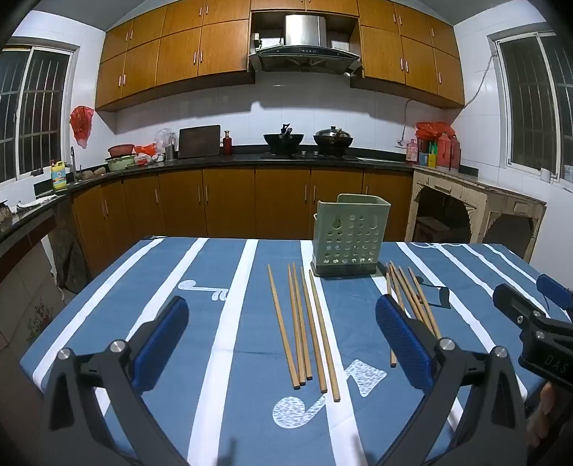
Of the two, the surface at (237,68) and the surface at (334,336), the farther is the surface at (237,68).
The distance from the camera to the surface at (259,70) is 1.6m.
Comparing the surface at (158,78) and the surface at (155,157), the more distant object is the surface at (155,157).
From where the picture was taken, the surface at (347,72) is about 1.7m away.
Taking depth into account, the surface at (347,72) and the surface at (334,336) are 2.2m apart.
